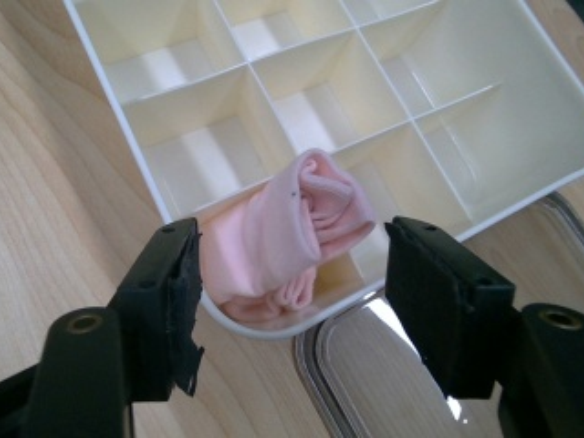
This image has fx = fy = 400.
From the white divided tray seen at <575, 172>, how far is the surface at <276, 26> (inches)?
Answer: 7 inches
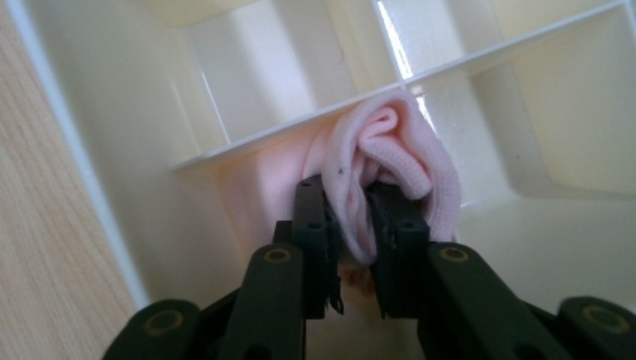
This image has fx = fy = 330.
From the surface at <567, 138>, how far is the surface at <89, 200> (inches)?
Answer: 7 inches
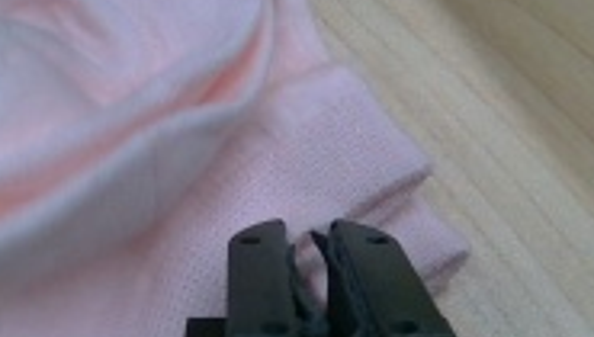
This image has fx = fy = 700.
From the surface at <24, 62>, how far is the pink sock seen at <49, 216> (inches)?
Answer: 1 inch
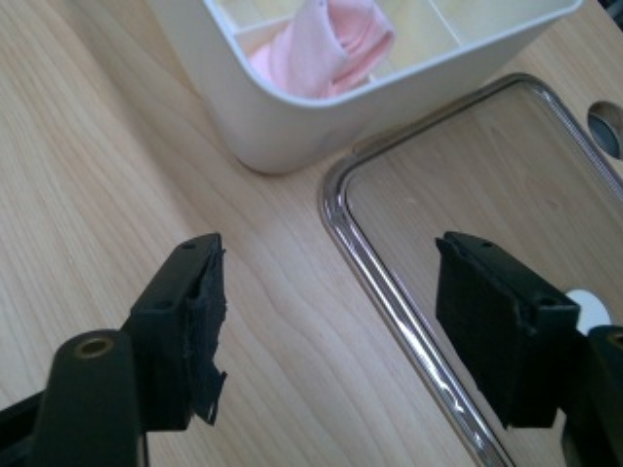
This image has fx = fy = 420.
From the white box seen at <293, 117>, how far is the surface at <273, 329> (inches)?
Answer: 4 inches
